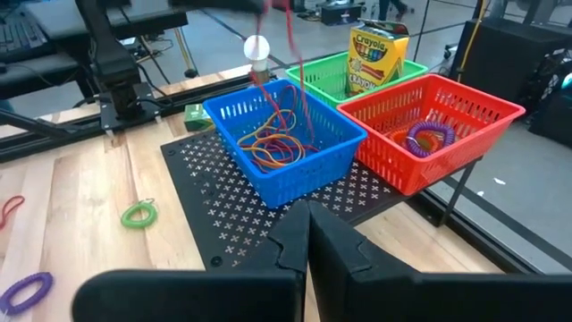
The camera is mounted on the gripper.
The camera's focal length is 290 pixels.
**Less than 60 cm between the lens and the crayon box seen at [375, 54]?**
Yes.

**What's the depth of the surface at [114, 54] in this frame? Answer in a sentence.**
The distance between the lens and the surface at [114, 54] is 56 cm.

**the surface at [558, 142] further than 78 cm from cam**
Yes.

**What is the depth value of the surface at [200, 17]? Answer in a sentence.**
The distance from the camera to the surface at [200, 17] is 483 cm.

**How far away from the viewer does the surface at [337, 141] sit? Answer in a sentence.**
From the lens, the surface at [337, 141] is about 30 cm away.

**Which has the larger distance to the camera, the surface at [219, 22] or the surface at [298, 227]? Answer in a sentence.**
In this photo, of the surface at [219, 22] and the surface at [298, 227], the more distant one is the surface at [219, 22].

